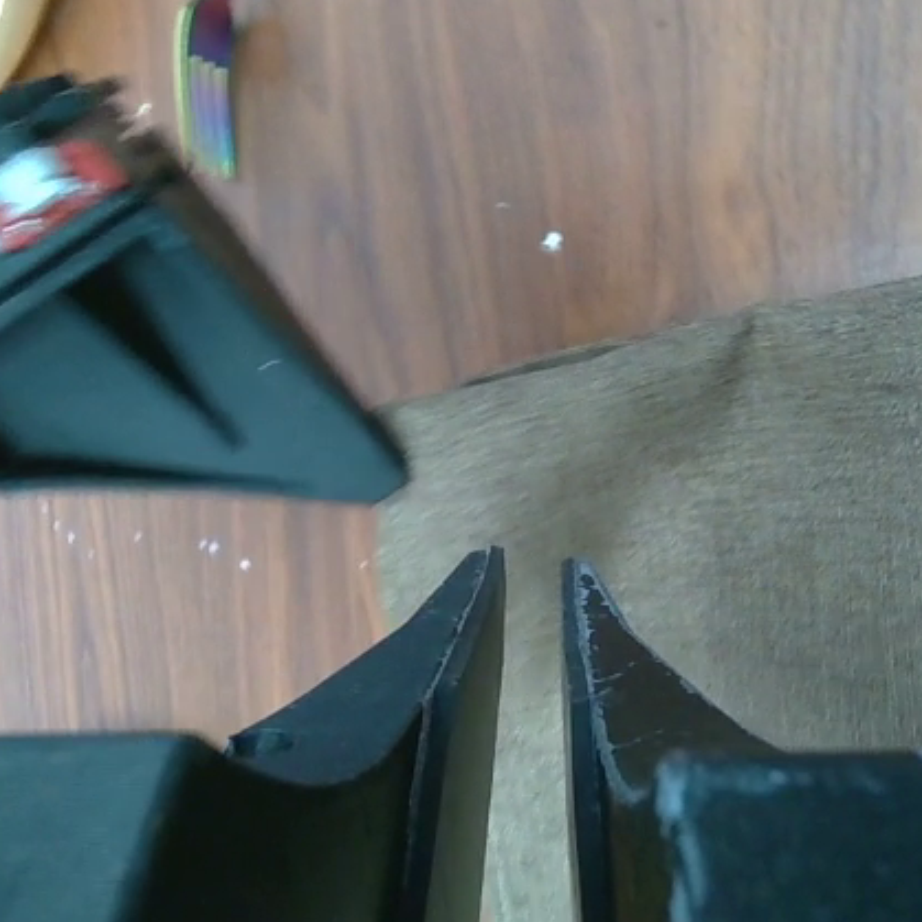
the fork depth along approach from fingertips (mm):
217
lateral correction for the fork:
left
